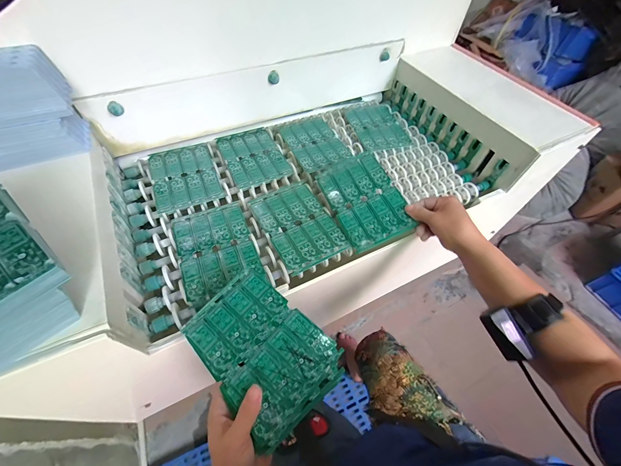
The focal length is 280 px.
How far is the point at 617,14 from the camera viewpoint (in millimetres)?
1612

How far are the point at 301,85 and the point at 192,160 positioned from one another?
32.7cm

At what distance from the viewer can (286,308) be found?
373mm

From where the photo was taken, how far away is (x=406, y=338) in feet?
4.502

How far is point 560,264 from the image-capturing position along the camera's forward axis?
1620mm

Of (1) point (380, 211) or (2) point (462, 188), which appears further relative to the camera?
(2) point (462, 188)

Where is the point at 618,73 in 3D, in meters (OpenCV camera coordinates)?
(1.972, -1.022, 1.773)

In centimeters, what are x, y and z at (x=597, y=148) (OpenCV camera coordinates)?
(191.1, -56.5, 184.8)

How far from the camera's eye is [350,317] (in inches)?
54.95

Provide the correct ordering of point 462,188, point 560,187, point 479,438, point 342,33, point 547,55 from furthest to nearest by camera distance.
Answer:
point 547,55, point 560,187, point 342,33, point 462,188, point 479,438

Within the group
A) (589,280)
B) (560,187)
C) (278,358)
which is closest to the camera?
(278,358)

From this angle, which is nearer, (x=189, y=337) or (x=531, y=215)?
(x=189, y=337)

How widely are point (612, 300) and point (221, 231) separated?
6.466 feet

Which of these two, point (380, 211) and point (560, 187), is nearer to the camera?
point (380, 211)

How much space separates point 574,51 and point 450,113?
7.255ft

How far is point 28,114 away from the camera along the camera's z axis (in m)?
0.379

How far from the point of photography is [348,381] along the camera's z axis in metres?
1.190

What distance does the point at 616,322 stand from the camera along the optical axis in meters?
1.408

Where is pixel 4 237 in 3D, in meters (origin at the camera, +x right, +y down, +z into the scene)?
(-0.281, 0.004, 0.255)

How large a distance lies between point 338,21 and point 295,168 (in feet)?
2.012

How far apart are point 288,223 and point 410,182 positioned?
28.7 cm

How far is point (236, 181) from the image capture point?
1.831ft

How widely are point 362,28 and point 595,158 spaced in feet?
6.541
